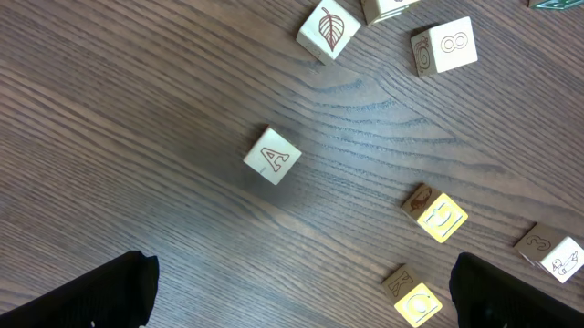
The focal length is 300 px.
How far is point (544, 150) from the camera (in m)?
0.250
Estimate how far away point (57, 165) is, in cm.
22.8
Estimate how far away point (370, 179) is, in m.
0.246
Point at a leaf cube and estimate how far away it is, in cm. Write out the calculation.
Position in the image: (329, 29)
Edge pixels: (309, 17), (345, 45)
Span in the image = √((345 − 309)² + (45 − 17)²) = 46 px
Physical span ≈ 3.0 cm
Depth = focal length × physical span ÷ span in the image = 300 × 3.0 ÷ 46 = 19.6 cm
